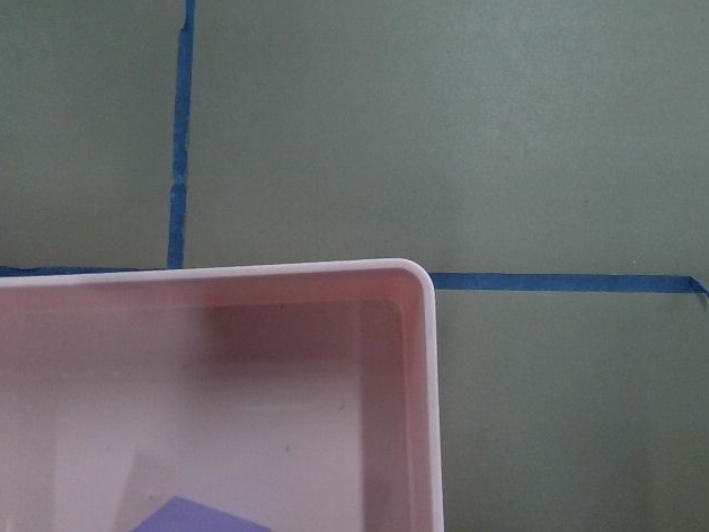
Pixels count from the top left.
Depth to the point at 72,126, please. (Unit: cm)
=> 34.4 centimetres
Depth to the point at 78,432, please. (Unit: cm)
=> 31.7 centimetres
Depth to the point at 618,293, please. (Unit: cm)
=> 30.6 centimetres
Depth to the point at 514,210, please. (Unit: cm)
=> 31.6 centimetres
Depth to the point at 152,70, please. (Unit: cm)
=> 34.4 centimetres
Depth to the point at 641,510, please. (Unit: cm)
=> 29.2 centimetres
